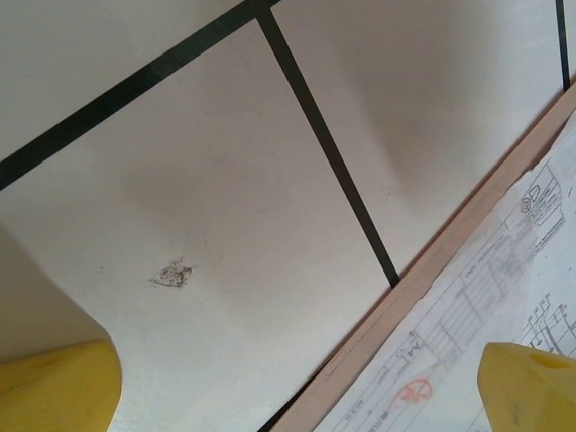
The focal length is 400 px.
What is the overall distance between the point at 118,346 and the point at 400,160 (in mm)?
90

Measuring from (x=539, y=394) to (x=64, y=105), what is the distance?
0.101 meters

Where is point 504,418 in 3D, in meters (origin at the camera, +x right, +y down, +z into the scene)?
(0.045, 0.042, 0.082)

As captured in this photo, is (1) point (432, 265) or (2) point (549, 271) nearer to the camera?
(1) point (432, 265)

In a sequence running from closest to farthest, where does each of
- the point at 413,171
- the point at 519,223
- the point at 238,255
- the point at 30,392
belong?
1. the point at 30,392
2. the point at 238,255
3. the point at 413,171
4. the point at 519,223

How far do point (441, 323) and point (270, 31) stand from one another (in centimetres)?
12.2

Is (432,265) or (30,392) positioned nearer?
(30,392)

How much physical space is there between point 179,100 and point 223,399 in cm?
8.0

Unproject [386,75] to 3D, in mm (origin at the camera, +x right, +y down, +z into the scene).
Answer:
(26, -38, 106)

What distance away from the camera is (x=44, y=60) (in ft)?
0.227

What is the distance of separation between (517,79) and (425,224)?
0.059 metres

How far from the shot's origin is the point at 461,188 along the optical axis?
135 millimetres

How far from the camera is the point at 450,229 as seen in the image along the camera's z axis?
13.8 centimetres

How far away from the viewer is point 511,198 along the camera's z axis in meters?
0.151

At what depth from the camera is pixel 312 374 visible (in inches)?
4.94

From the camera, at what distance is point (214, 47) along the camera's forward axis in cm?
8.3

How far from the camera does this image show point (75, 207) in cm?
7.8

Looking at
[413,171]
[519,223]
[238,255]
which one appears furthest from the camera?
[519,223]

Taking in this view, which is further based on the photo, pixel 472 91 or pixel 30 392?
pixel 472 91

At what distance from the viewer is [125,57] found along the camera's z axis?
0.246 feet

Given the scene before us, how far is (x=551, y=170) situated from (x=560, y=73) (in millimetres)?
37

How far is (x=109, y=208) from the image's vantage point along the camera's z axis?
0.268 feet

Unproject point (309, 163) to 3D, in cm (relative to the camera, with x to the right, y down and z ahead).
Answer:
(0.5, -1.4, 10.2)
